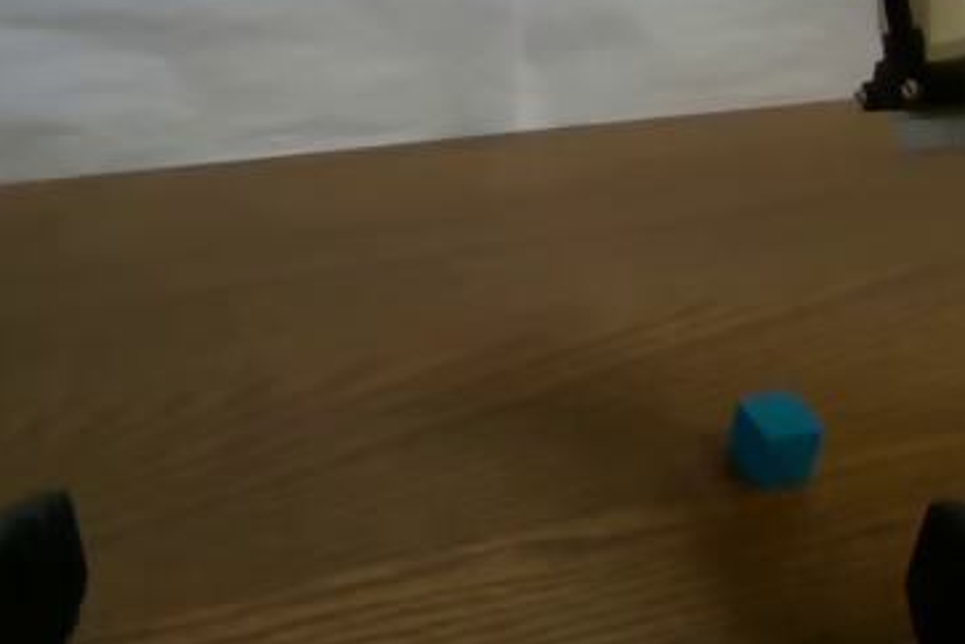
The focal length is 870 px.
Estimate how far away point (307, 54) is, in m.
0.611
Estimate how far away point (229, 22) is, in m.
0.585
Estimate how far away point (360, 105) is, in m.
0.641
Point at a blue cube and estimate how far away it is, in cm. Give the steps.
Location: (774, 432)
Endpoints: (776, 392), (776, 485)
Size in the image = 485 - 392 = 93 px
Actual size ≈ 3.8 cm
Distance from the camera = focal length × actual size / size in the image = 870 × 3.8 / 93 = 35.5 cm
